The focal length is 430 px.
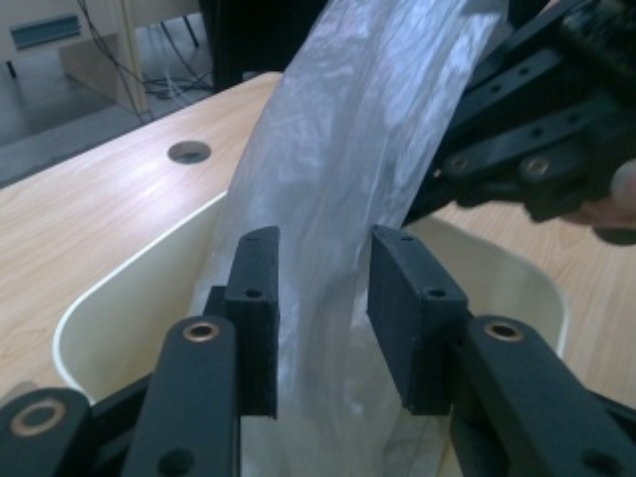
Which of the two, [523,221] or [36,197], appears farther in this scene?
[523,221]

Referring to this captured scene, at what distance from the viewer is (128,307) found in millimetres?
178

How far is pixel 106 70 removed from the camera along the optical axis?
159.0 cm

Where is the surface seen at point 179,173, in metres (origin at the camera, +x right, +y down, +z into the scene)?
(-0.149, -0.070, 0.454)

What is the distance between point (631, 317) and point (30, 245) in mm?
514

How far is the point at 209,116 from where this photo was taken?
54.8 cm

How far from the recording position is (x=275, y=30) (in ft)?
4.654

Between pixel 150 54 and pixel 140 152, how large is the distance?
1545 millimetres

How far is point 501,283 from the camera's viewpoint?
0.711 feet

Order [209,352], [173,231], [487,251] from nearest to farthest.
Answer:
[209,352] < [173,231] < [487,251]

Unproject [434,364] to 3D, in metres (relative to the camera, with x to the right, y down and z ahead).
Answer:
(0.021, 0.023, 0.079)

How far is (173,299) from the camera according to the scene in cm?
20.3

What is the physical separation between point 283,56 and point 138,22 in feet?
1.712

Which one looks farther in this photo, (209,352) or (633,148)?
(633,148)

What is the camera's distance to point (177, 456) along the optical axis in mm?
46

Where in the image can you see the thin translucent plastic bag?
(326,179)

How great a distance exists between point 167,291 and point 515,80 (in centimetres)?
16.3

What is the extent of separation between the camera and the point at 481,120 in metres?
0.151
